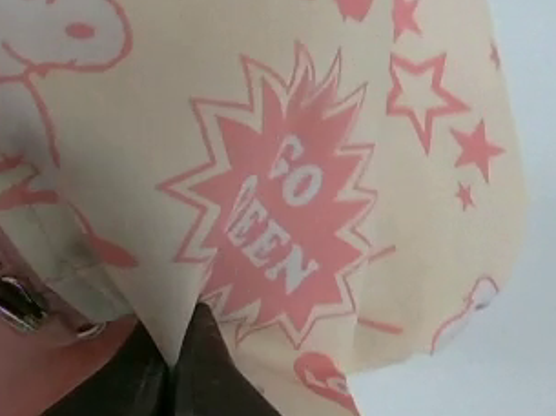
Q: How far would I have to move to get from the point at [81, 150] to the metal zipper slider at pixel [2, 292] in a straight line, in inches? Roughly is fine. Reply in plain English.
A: Straight line: 2 inches.
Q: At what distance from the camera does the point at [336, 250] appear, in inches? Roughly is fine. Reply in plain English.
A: About 6 inches.
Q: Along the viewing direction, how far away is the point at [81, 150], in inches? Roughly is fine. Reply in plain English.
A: Approximately 4 inches.
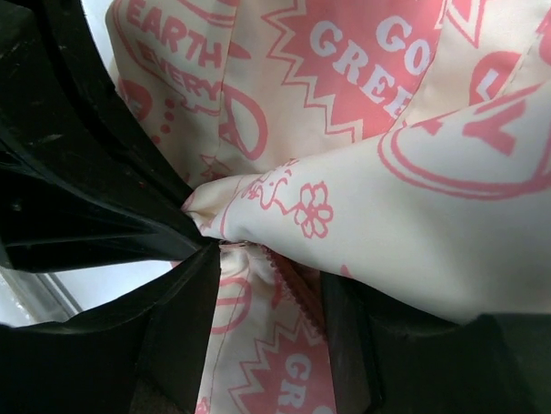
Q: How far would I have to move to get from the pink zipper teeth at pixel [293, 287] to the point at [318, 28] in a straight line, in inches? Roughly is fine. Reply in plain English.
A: Straight line: 4 inches.
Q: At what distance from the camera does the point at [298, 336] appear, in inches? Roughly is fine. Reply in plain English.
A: About 5 inches.
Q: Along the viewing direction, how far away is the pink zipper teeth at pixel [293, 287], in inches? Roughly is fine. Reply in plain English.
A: Approximately 6 inches.
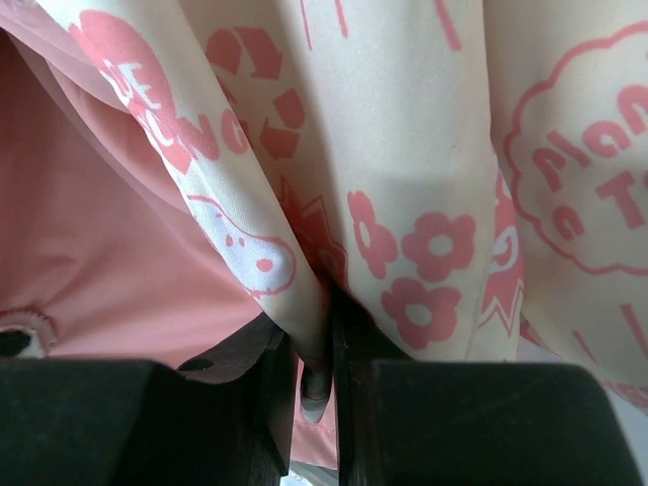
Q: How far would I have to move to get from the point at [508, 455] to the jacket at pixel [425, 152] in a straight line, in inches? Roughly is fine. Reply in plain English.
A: Straight line: 3 inches.
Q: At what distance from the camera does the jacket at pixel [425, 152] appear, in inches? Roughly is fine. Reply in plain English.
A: About 3 inches.
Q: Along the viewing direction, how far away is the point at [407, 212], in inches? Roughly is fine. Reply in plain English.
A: Approximately 4 inches.
